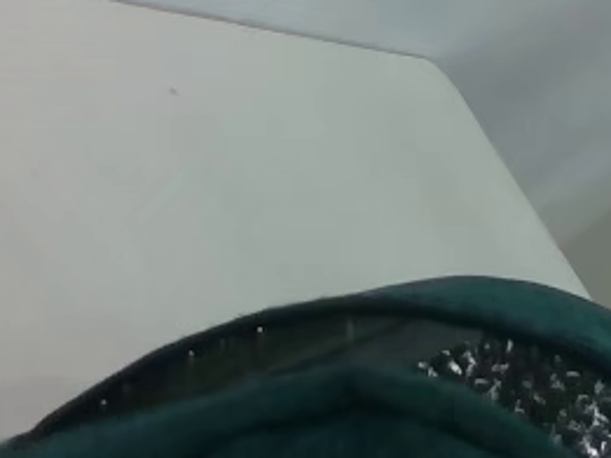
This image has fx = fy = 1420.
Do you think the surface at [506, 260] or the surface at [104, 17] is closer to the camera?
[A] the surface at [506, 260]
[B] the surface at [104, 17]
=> B
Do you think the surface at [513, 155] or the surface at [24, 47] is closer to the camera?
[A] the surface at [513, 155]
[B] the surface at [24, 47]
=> B
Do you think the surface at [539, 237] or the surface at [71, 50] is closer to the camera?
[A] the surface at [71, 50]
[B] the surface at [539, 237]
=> A
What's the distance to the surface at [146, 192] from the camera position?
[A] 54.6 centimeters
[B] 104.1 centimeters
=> A
